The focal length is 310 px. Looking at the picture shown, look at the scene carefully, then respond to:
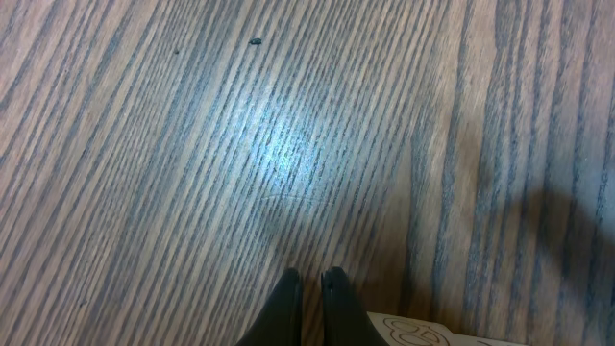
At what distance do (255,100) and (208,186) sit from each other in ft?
0.121

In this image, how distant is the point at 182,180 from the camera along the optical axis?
116 millimetres

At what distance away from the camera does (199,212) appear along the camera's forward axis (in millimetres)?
115

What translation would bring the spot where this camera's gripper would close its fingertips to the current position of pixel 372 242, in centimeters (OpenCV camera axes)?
(2.3, -1.0, 1.4)

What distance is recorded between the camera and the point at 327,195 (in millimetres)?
112

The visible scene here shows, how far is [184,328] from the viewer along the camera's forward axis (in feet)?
0.361

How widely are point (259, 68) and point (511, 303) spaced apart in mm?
122

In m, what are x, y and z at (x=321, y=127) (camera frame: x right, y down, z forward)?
(0.005, -0.017, 0.116)

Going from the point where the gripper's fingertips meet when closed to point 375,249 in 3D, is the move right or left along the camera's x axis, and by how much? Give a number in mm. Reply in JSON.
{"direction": "right", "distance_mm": 24}

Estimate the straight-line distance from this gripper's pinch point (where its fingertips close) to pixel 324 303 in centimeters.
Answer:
1.2

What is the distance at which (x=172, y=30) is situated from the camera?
124mm

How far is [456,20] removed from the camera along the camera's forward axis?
0.117 metres

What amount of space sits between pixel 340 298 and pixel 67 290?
10.6 cm

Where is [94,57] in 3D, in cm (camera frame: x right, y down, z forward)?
(-8.6, -4.7, 12.5)

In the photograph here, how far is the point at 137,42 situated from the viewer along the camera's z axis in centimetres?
12.4

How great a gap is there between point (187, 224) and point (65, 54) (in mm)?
87

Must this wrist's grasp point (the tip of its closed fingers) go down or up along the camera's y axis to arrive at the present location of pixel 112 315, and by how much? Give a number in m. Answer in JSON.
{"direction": "down", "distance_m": 0.018}

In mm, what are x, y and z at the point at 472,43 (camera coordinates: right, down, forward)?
(61, -49, 116)

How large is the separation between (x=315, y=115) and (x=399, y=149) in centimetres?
3.3

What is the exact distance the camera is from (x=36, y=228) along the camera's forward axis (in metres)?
0.117

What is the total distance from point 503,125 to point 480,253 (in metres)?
0.046

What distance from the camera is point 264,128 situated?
117 millimetres
